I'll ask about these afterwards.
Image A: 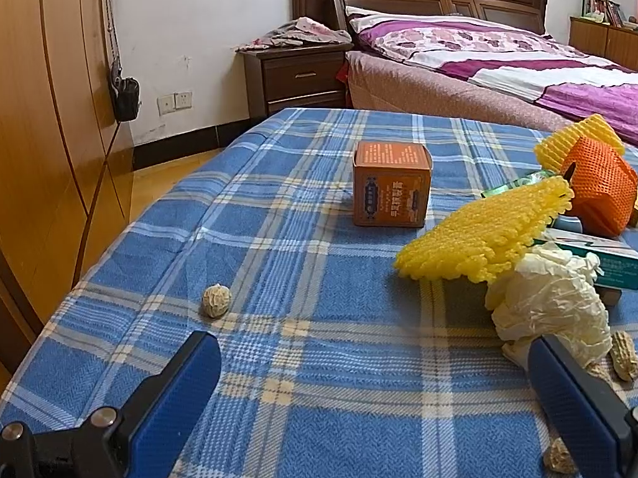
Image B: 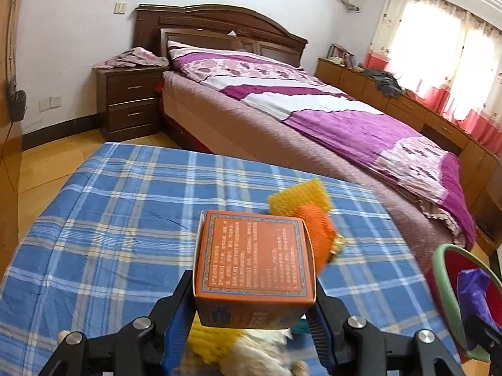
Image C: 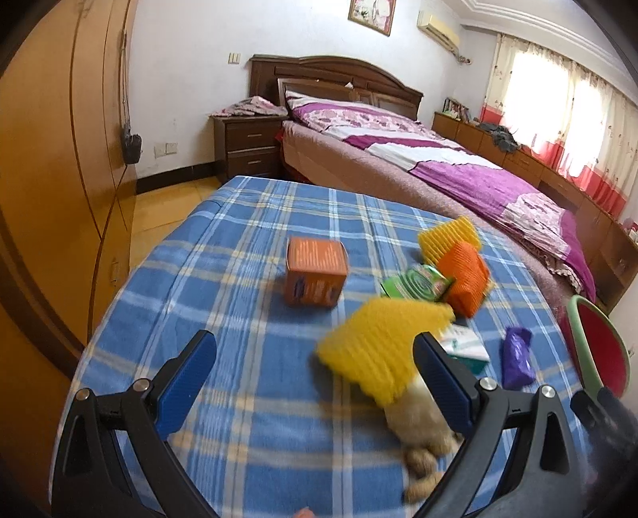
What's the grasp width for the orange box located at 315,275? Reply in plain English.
The orange box located at 315,275 has a width of 4.9 cm.
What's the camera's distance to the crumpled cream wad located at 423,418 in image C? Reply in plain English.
The estimated depth of the crumpled cream wad located at 423,418 in image C from the camera is 11.5 cm.
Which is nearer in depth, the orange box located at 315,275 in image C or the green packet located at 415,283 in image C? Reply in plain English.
Between the orange box located at 315,275 in image C and the green packet located at 415,283 in image C, the one more in the foreground is the orange box.
